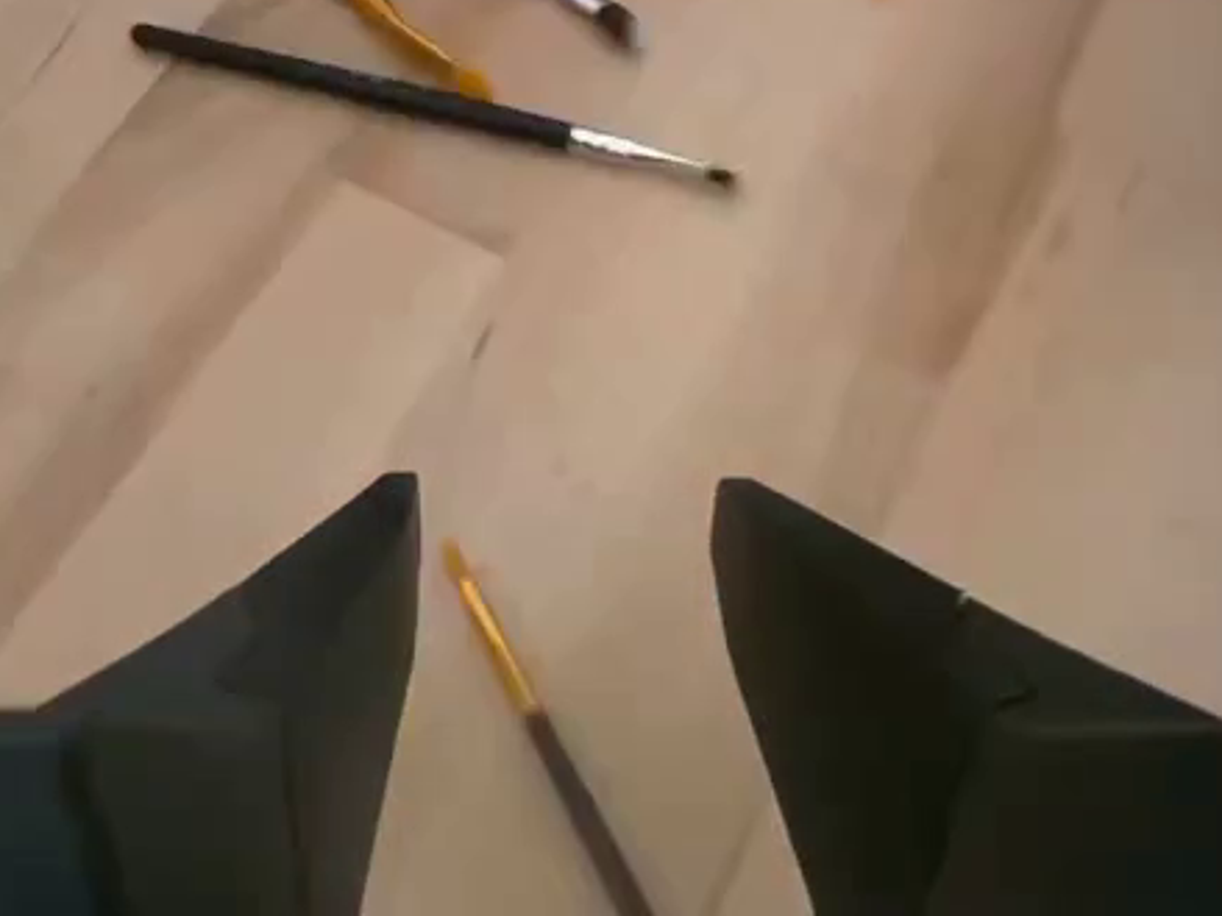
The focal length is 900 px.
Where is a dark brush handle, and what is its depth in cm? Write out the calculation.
Pixel: (382, 93)
Edge pixels: (131, 34), (570, 137)
Size in the image = sqrt((570 - 131)^2 + (137 - 34)^2) = 451 px
True size ≈ 10.4 cm
Depth = focal length * true size / size in the image = 900 * 10.4 / 451 = 20.8 cm
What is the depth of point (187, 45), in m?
0.205
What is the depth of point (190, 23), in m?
0.211
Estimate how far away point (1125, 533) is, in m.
0.174
